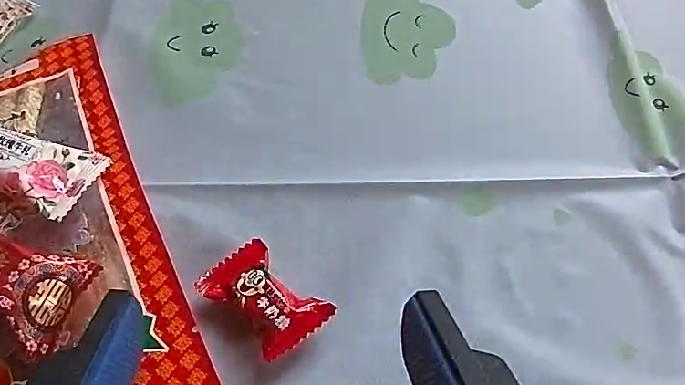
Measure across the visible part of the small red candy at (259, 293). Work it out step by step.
True size ≈ 4.0 cm
Endpoints: (224, 257), (306, 340)
Size in the image = sqrt((306 - 224)^2 + (340 - 257)^2) = 117 px
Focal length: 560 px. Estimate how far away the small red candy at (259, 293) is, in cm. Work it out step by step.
Distance = focal length * true size / size in the image = 560 * 4.0 / 117 = 19.1 cm
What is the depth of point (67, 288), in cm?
16.8
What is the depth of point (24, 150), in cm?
19.9
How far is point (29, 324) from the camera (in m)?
0.159
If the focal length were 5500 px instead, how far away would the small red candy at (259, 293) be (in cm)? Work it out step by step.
Distance = focal length * true size / size in the image = 5500 * 4.0 / 117 = 188.0 cm
